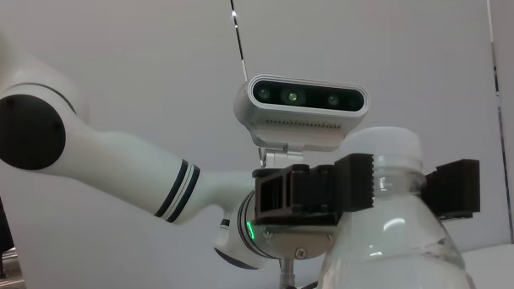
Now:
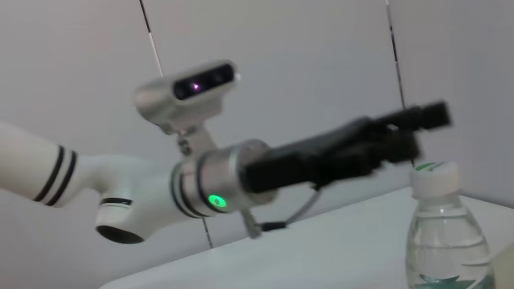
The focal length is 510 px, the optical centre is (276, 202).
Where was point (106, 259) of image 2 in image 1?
out of view
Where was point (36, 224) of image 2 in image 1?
[119, 249]
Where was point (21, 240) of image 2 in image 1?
[103, 263]
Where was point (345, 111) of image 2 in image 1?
[438, 157]
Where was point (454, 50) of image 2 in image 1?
out of view
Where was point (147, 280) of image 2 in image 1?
out of view
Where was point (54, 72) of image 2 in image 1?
[150, 104]
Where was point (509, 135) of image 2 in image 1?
out of view
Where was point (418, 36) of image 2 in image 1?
out of view
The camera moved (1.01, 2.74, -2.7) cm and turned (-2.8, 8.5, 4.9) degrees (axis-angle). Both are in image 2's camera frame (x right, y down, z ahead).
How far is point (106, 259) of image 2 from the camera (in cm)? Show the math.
Match in image 1: out of view, so can't triangulate
Depth by eye ≈ 83.7 cm
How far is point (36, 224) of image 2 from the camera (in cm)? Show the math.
Match in image 1: (119, 249)
Lens distortion: small
With the camera's turn undone = (119, 249) rotated by (2.8, -8.5, -4.9) degrees = (36, 243)
Disparity in y = 243 - 224 = 19 px
Pixels from centre = 243 - 202 = 41 px
Depth = (focal length · move down - pixels from centre · move ahead) / disparity = (510 · 2.74 - 41 · (-2.7)) / 19 = (1397.4 - (-110.7)) / 19 = 1508.1 / 19 = 79.4 cm
